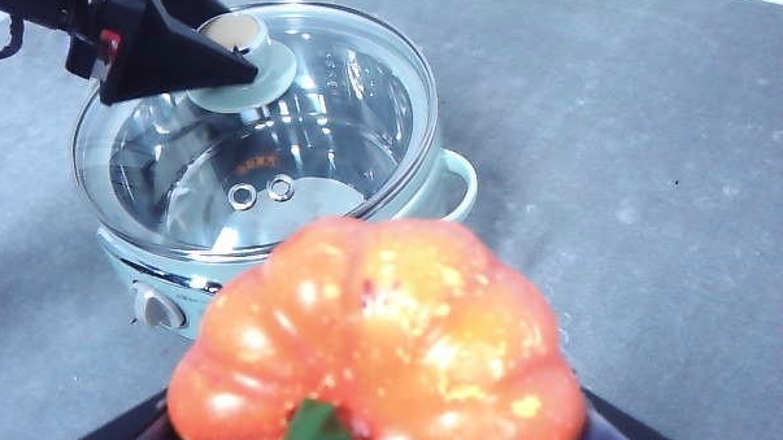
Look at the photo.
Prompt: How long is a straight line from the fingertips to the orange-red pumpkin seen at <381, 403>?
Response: 36mm

